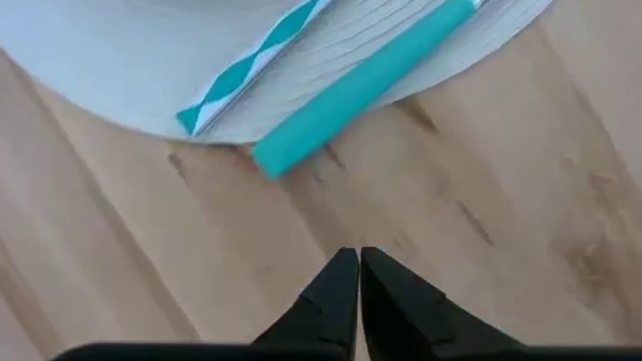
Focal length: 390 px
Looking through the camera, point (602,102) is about 0.162 meters away.
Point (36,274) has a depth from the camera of 0.228 meters.
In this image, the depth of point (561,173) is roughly 0.169 meters.
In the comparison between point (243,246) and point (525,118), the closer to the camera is point (525,118).
